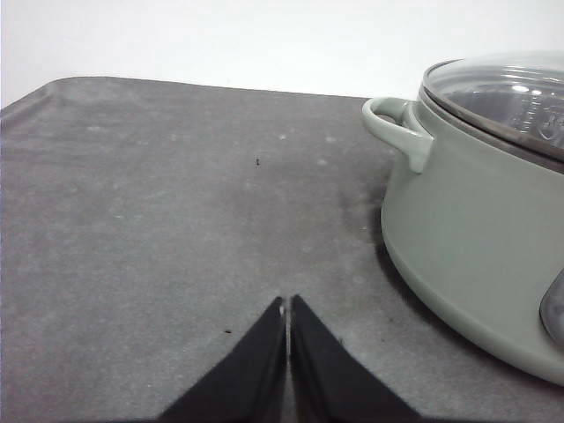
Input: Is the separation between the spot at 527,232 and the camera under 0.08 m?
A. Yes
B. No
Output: B.
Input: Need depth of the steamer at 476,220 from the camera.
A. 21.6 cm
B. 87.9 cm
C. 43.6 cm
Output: A.
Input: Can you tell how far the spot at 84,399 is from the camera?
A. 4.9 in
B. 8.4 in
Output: B.
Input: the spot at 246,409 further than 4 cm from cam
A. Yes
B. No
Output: A.
